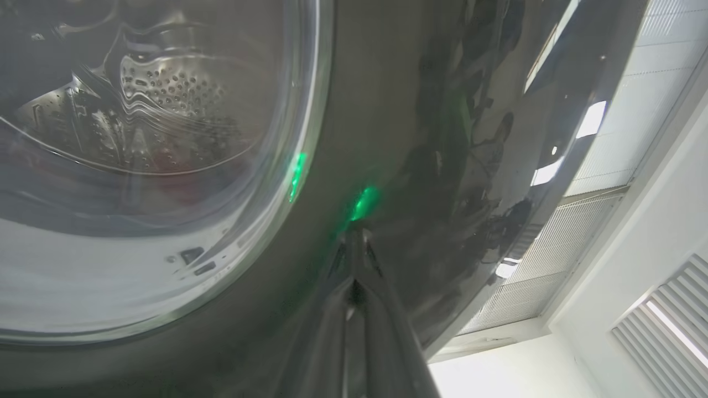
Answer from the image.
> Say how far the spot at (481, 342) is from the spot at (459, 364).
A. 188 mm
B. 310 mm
B. 310 mm
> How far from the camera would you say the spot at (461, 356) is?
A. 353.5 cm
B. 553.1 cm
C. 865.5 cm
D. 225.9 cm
D. 225.9 cm
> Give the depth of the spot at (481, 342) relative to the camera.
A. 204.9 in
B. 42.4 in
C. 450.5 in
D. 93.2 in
D. 93.2 in
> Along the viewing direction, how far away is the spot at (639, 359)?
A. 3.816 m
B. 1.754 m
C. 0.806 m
B. 1.754 m
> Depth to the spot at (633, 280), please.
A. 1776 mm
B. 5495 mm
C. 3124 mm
A. 1776 mm
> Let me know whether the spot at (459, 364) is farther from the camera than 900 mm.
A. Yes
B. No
A. Yes
